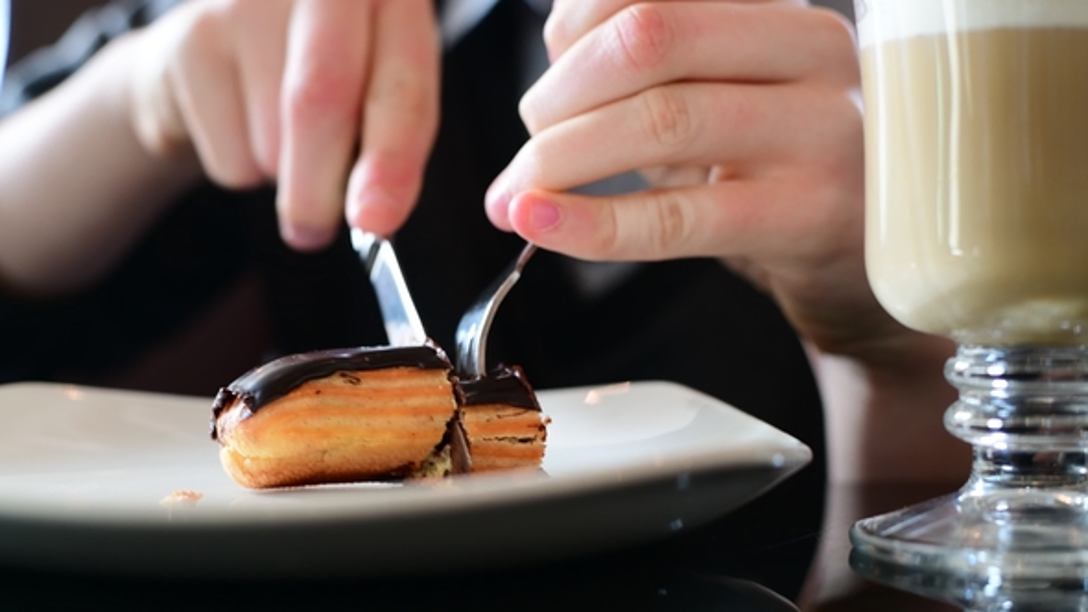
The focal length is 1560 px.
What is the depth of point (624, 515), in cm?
37.5
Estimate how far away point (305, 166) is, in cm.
71.0
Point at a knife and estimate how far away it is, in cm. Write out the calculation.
Position in the image: (390, 290)
Edge pixels: (358, 229), (413, 345)
Size in pixels = sqrt((413 - 358)^2 + (345 - 229)^2) = 128 px
True size ≈ 4.7 cm
Depth = focal length * true size / size in pixels = 1560 * 4.7 / 128 = 57.3 cm
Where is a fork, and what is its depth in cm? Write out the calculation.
Position in the image: (484, 319)
Edge pixels: (458, 375), (526, 244)
Size in pixels = sqrt((526 - 458)^2 + (375 - 244)^2) = 148 px
True size ≈ 5.0 cm
Depth = focal length * true size / size in pixels = 1560 * 5.0 / 148 = 52.7 cm
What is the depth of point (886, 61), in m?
0.45
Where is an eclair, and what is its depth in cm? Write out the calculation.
Position in the image: (371, 421)
Edge pixels: (212, 421), (541, 417)
Size in pixels = sqrt((541 - 212)^2 + (421 - 417)^2) = 329 px
True size ≈ 9.2 cm
Depth = focal length * true size / size in pixels = 1560 * 9.2 / 329 = 43.6 cm
